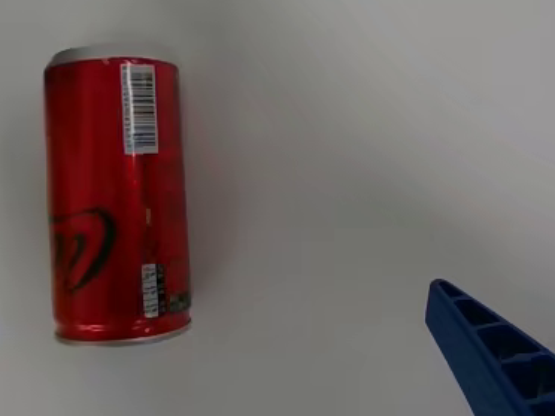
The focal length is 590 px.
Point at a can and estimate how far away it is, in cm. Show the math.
Position in the image: (118, 197)
Edge pixels: (49, 197), (186, 191)
Size in the image = √((186 − 49)² + (197 − 191)²) = 137 px
Actual size ≈ 5.0 cm
Depth = focal length × actual size / size in the image = 590 × 5.0 / 137 = 21.5 cm
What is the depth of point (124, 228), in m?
0.201
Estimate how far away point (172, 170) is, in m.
0.213
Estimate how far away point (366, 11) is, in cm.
23.2
